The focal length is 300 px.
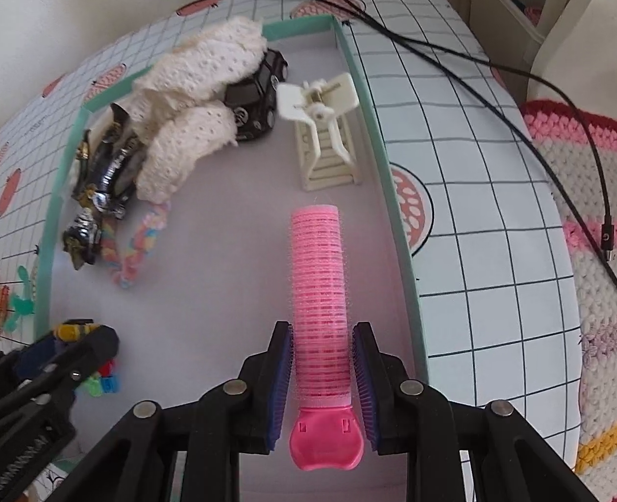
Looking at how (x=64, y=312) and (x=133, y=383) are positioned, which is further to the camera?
(x=64, y=312)

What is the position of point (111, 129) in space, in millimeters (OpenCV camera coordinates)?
(-126, -77, 150)

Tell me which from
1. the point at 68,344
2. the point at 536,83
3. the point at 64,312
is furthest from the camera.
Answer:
the point at 64,312

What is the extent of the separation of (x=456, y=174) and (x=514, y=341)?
9.5cm

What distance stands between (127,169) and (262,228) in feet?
0.32

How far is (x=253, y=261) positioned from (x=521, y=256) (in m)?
0.14

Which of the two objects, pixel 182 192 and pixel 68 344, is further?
pixel 182 192

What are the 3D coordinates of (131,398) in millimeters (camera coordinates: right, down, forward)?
(-107, 87, 142)

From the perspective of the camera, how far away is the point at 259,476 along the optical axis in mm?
120

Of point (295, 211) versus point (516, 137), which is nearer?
point (295, 211)

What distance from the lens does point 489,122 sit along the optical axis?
6.10 inches

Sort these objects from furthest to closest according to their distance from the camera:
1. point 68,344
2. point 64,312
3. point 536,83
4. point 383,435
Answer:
point 64,312 → point 536,83 → point 68,344 → point 383,435

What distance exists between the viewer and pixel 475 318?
0.418ft

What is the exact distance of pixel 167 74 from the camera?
11.2cm

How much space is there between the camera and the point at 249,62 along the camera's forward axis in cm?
12.6

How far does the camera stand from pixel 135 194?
0.18m

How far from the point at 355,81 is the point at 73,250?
0.639 ft

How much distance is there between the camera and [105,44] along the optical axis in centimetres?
33.9

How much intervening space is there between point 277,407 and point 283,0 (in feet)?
1.11

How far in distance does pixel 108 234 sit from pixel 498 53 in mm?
427

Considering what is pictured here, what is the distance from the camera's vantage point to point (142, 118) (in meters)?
0.14

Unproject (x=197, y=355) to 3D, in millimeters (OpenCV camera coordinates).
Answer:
(-58, 54, 143)

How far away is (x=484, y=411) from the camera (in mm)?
63
